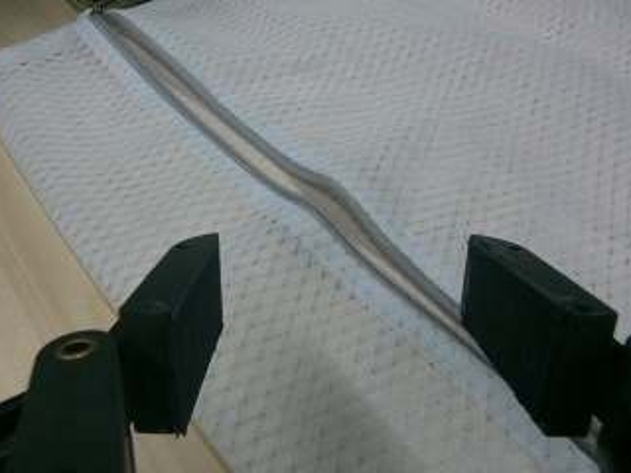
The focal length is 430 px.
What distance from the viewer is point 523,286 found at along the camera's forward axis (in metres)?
0.078

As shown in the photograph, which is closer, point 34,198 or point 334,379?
point 334,379

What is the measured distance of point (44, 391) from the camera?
55 millimetres

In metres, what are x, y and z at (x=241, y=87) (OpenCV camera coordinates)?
(-0.039, -0.079, 0.226)

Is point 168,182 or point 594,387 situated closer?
point 594,387

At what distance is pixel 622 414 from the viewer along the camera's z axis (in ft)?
0.209

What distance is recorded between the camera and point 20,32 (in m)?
0.257

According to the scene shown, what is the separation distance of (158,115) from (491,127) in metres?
0.166

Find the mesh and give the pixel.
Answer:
(501, 119)

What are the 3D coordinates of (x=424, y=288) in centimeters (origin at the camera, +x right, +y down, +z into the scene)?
(4.1, 1.9, 16.0)

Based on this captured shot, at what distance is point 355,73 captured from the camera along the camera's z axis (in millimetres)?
236

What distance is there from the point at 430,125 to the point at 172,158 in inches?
4.95

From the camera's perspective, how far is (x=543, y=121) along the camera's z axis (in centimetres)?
21.6

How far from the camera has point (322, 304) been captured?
0.511 feet

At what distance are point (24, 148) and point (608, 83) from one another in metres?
0.300

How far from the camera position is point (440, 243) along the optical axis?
172 mm

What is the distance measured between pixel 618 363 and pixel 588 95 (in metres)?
0.210

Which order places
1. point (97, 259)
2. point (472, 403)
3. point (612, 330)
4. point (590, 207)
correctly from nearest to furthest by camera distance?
point (612, 330) < point (472, 403) < point (97, 259) < point (590, 207)

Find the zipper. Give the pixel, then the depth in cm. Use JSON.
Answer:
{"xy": [282, 178], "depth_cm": 19.2}
